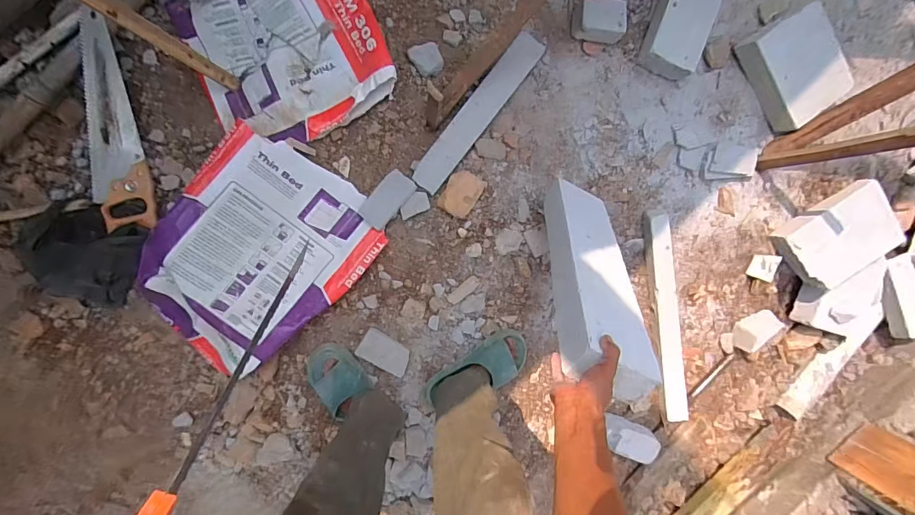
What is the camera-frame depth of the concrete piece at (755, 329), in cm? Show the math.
Edges: (734, 347), (774, 314)
Real size parallel to the image plane: about 15.0 cm
Size in the image = sqrt((774 - 734)^2 + (347 - 314)^2) = 52 px
Focal length: about 430 px
Distance = focal length * real size / size in the image = 430 * 15.0 / 52 = 124.0 cm
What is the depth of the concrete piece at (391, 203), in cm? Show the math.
Edges: (406, 176), (368, 223)
Real size parallel to the image plane: about 14.6 cm
Size in the image = sqrt((406 - 368)^2 + (223 - 176)^2) = 60 px
Distance = focal length * real size / size in the image = 430 * 14.6 / 60 = 104.6 cm
